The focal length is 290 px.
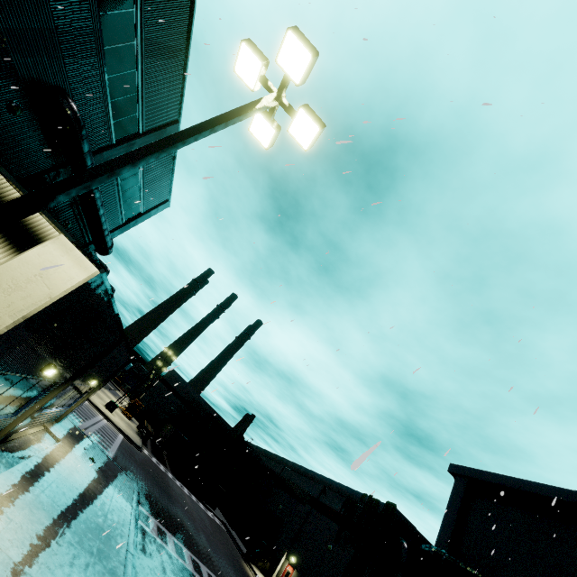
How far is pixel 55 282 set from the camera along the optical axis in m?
5.04

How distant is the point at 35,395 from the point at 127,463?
17568 millimetres

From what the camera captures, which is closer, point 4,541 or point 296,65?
point 296,65

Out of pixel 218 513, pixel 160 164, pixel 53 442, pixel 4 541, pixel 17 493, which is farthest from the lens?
pixel 218 513

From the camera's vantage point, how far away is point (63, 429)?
16484 millimetres

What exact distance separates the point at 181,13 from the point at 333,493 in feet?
132

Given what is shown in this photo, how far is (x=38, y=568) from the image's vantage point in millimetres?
6793

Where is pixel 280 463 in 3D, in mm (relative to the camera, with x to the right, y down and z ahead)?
(-1167, 26706, 43938)

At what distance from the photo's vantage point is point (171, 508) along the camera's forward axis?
23.2 m

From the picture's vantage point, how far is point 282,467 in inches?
1684

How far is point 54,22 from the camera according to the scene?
9055 millimetres

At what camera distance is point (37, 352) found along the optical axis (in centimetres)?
685

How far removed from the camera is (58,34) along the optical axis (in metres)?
9.38

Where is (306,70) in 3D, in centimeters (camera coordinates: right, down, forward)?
(34, -421, 557)

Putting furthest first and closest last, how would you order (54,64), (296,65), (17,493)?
(54,64)
(17,493)
(296,65)

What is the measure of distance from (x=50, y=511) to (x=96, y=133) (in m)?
15.0

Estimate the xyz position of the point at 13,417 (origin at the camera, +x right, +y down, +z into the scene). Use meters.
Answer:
(-9.29, 4.38, 9.77)

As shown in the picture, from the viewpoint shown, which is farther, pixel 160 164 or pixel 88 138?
pixel 160 164

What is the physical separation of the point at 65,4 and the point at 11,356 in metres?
10.7

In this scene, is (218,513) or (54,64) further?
(218,513)

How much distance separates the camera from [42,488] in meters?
9.77

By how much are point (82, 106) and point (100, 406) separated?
3412 cm

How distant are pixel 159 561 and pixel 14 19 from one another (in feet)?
68.7
